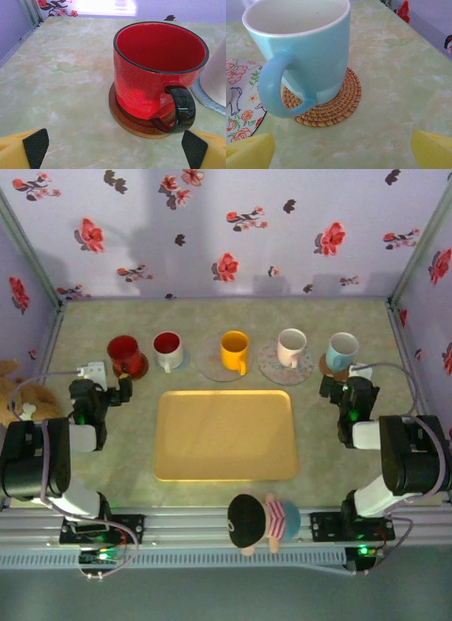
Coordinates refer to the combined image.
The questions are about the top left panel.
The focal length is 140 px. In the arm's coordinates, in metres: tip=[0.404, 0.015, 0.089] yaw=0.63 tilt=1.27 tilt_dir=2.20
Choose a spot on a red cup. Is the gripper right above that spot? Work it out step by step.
Red cup: at (155, 81)
Going straight down, the gripper lands at: (113, 159)
Offset right in the picture ≈ 0.033 m
Offset up in the picture ≈ 0.034 m
Picture right, in the arm's axes = (cos(yaw), sin(yaw)) = (cos(0.63), sin(0.63)) = (0.808, 0.589)
Picture up, in the arm's axes = (-sin(yaw), cos(yaw)) = (-0.589, 0.808)
Move = offset right × picture right + offset up × picture up = 0.033 × (0.808, 0.589) + 0.034 × (-0.589, 0.808) = (0.007, 0.047) m
Goal = tip + move = (0.404, 0.015) + (0.007, 0.047) = (0.411, 0.062) m
Distance to move = √(0.007² + 0.047²) = 0.048 m
Lined up (within 0.02 m)? 0.048 ≥ 0.02, so no
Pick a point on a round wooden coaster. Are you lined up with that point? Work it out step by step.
Round wooden coaster: at (121, 120)
Going straight down, the gripper lands at: (113, 159)
Offset right in the picture ≈ 0.009 m
Offset up in the picture ≈ 0.041 m
Picture right, in the arm's axes = (cos(yaw), sin(yaw)) = (cos(0.63), sin(0.63)) = (0.808, 0.589)
Picture up, in the arm's axes = (-sin(yaw), cos(yaw)) = (-0.589, 0.808)
Move = offset right × picture right + offset up × picture up = 0.009 × (0.808, 0.589) + 0.041 × (-0.589, 0.808) = (-0.017, 0.038) m
Goal = tip + move = (0.404, 0.015) + (-0.017, 0.038) = (0.387, 0.053) m
Distance to move = √((-0.017)² + 0.038²) = 0.042 m
Lined up (within 0.02 m)? 0.042 ≥ 0.02, so no
